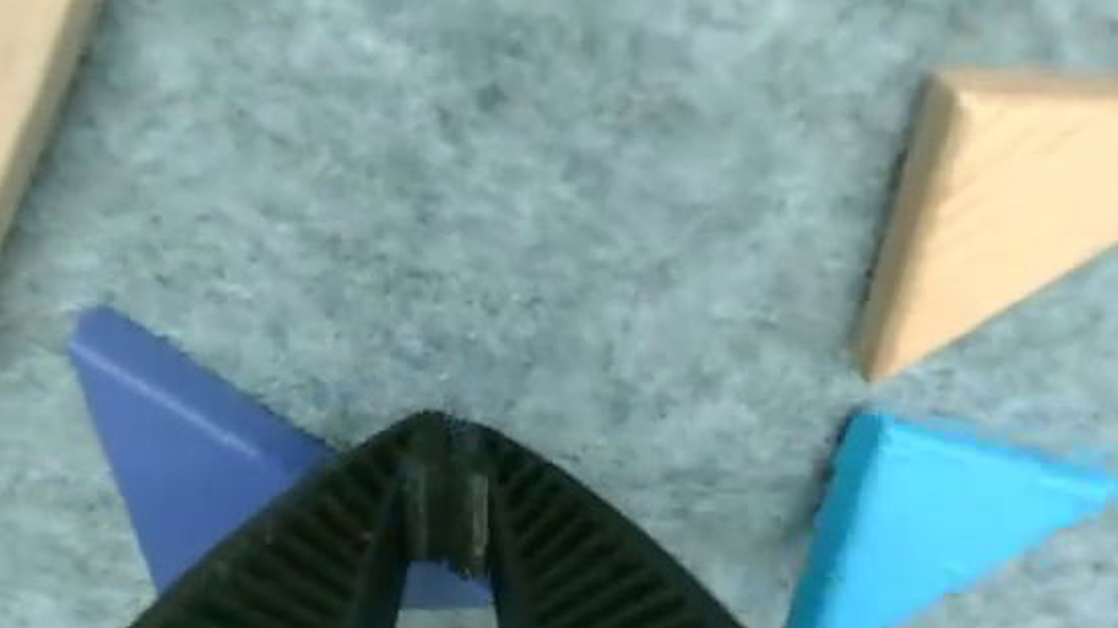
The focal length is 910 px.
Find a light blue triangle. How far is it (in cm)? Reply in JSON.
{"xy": [932, 507], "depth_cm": 10.9}
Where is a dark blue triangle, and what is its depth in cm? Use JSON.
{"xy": [200, 456], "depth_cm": 11.1}
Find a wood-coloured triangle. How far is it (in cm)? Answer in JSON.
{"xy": [1019, 187], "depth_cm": 8.7}
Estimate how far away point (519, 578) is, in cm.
9.5
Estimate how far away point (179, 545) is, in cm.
12.0
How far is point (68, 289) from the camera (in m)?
0.109
